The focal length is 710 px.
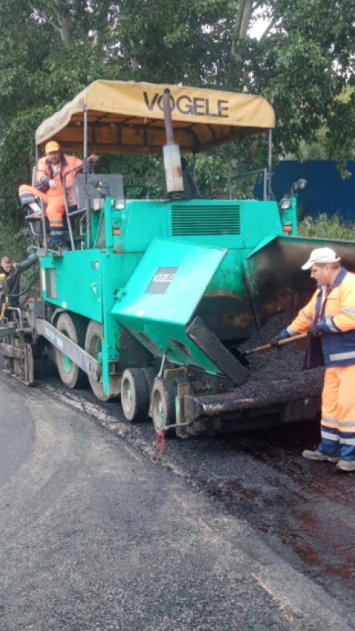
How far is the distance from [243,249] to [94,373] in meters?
1.78

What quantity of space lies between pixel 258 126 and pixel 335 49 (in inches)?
227

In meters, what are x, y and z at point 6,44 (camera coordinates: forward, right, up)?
(12.41, -2.93, 4.63)

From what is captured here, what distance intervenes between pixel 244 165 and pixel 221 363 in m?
7.22

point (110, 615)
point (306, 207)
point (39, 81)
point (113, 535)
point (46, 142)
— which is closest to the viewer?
point (110, 615)

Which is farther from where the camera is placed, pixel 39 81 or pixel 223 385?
pixel 39 81

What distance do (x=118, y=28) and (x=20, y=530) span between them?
10.2 metres

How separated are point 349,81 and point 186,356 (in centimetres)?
901

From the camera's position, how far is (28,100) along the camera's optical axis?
41.4 ft

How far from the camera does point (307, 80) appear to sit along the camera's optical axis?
1169 cm

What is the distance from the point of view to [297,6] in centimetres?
1186

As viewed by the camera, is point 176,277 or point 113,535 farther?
point 176,277

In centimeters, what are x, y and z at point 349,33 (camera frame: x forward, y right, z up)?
(1172, 276, 451)

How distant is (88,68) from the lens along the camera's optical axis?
39.1ft

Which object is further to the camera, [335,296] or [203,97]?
[203,97]

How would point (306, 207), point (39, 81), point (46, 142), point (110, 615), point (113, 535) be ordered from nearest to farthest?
point (110, 615) → point (113, 535) → point (46, 142) → point (39, 81) → point (306, 207)

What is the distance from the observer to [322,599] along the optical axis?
3.15 metres

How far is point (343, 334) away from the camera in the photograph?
191 inches

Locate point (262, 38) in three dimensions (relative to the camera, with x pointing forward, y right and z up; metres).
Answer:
(12.49, 1.46, 4.73)

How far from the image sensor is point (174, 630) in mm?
2938

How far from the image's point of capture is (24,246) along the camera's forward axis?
1538 centimetres

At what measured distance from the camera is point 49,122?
7.61 metres

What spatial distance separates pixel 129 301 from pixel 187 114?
2051 mm
